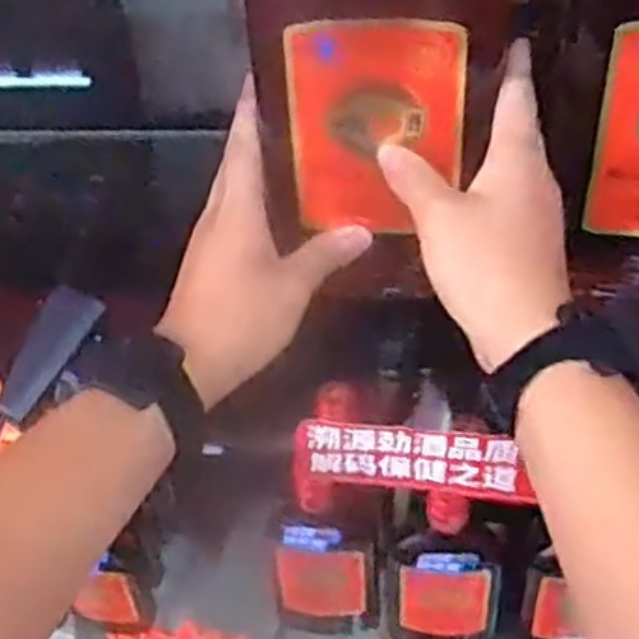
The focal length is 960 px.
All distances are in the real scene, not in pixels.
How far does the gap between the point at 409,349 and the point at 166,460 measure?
240mm

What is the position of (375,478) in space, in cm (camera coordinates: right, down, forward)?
(2.8, 7.8, 48.6)

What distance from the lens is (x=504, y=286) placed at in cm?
40.1

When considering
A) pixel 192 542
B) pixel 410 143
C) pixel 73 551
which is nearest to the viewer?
pixel 73 551

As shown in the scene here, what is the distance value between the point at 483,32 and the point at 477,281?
12.2 centimetres

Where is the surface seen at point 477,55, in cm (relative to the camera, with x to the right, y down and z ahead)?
(7.4, -12.4, 44.4)

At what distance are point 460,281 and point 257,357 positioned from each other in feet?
0.370

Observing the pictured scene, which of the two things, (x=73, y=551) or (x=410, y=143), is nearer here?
(x=73, y=551)

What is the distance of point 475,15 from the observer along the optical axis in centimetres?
43.8

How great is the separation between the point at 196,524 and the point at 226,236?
1.587ft

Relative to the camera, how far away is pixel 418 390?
2.074 ft

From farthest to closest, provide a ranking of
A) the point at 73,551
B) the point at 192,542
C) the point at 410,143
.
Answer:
the point at 192,542, the point at 410,143, the point at 73,551

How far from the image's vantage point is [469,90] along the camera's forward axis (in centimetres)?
44.8

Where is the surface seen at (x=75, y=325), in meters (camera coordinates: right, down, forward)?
(-0.115, 0.002, 0.455)

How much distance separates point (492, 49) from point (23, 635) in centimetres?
31.8

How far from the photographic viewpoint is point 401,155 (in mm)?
445

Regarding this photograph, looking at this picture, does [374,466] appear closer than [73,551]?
No

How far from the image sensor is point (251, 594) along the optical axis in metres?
0.879

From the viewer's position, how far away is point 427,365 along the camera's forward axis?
623 millimetres

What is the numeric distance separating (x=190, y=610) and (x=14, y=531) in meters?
0.554

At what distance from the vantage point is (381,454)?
470 millimetres

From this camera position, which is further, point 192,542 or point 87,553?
point 192,542

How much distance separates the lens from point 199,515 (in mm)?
895
